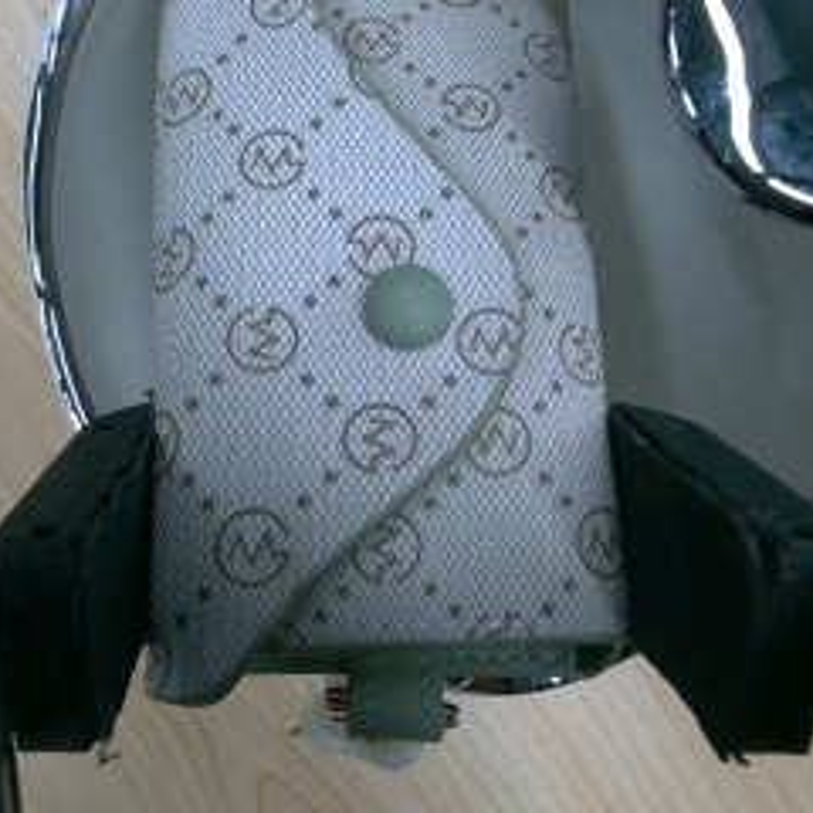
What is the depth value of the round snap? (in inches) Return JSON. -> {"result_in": 3}
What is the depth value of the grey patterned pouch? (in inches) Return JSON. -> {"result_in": 3}
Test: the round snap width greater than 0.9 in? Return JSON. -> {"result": false}
